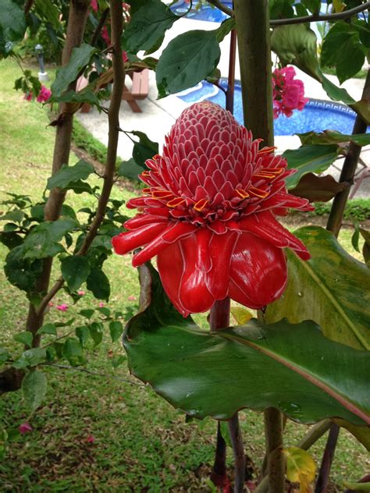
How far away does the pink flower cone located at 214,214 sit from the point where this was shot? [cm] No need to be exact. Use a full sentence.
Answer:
From the viewpoint of this photo, the pink flower cone located at 214,214 is 66 cm away.
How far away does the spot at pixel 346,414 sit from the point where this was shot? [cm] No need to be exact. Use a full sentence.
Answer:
From the viewpoint of this photo, the spot at pixel 346,414 is 69 cm away.
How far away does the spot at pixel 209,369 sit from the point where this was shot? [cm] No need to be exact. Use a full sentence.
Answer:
From the viewpoint of this photo, the spot at pixel 209,369 is 70 cm away.
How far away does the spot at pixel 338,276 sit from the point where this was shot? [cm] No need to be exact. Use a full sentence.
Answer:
From the viewpoint of this photo, the spot at pixel 338,276 is 83 cm away.
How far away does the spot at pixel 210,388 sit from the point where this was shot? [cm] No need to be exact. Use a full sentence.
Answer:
From the viewpoint of this photo, the spot at pixel 210,388 is 68 cm away.
